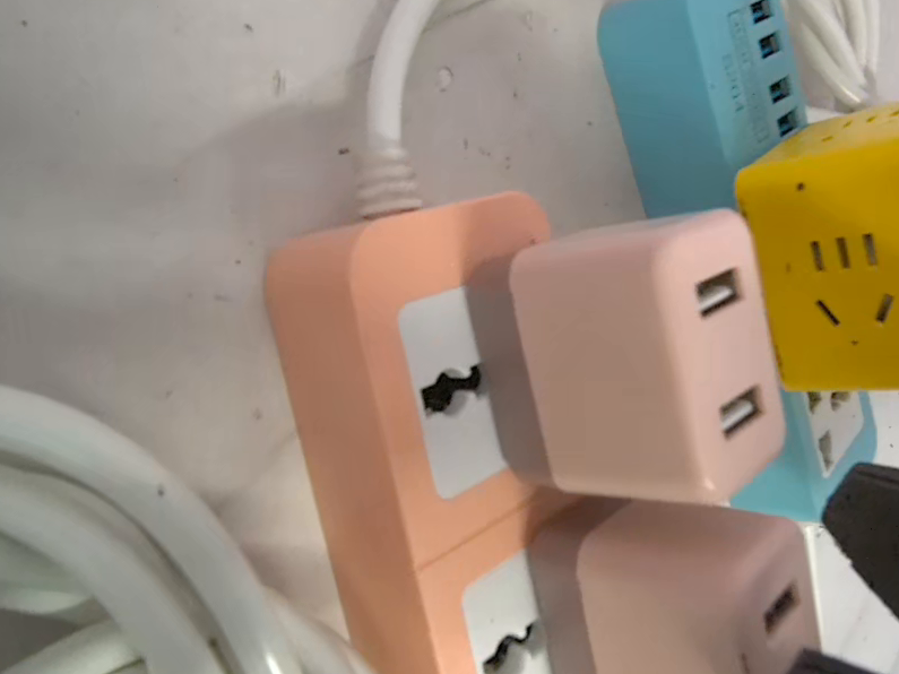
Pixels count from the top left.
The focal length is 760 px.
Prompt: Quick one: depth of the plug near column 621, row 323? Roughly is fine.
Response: ~12 centimeters

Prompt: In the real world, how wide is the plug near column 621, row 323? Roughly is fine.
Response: ~5 centimeters

